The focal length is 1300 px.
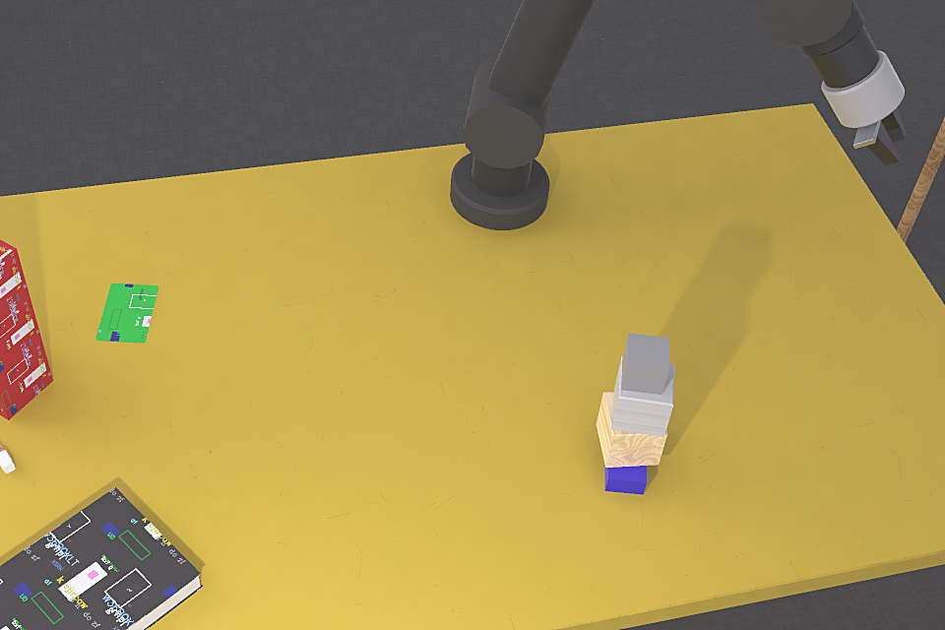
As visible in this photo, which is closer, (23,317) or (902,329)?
(23,317)

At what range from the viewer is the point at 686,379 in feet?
4.709

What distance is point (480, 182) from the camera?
155.8cm

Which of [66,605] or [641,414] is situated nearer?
[66,605]

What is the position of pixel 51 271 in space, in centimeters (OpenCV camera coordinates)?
(-48.1, -5.0, 148.2)

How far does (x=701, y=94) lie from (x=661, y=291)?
170.3 centimetres

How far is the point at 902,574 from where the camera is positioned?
7.383ft

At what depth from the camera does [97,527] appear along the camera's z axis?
4.048 feet

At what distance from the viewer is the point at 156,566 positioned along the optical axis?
121.0cm

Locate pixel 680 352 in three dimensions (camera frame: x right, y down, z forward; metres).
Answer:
(0.235, 0.043, 1.461)

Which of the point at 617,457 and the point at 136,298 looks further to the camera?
the point at 136,298

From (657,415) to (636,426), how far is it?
27 millimetres

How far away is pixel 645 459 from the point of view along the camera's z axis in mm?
1316

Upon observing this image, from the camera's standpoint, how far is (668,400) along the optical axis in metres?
1.246

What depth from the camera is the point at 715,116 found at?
1.748 meters

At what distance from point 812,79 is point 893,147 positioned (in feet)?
5.963

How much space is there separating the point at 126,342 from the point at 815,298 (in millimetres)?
793

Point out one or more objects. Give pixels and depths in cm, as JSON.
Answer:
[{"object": "block", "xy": [645, 363], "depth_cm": 122.3}, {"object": "cube", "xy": [643, 408], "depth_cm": 125.2}]
